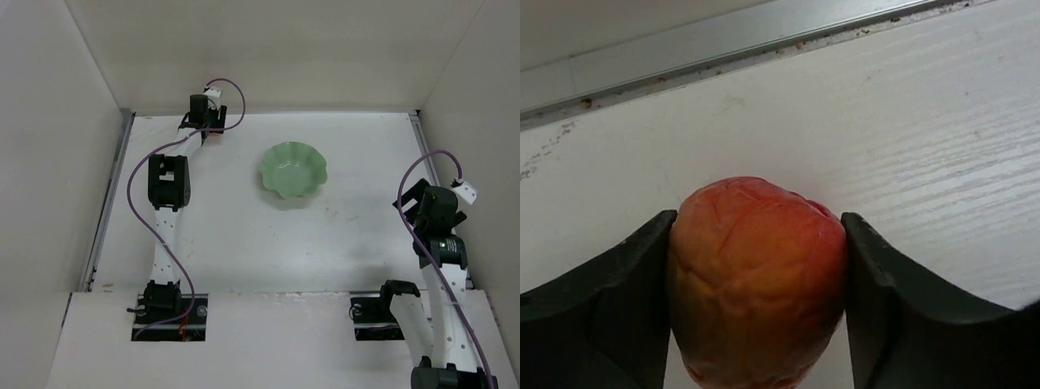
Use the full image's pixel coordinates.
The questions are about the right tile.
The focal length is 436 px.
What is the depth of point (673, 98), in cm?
18.8
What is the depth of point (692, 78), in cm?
19.0
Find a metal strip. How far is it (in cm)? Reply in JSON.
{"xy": [795, 19], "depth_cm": 18.6}
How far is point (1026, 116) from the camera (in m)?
0.171
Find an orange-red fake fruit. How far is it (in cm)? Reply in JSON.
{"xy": [757, 302], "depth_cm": 10.7}
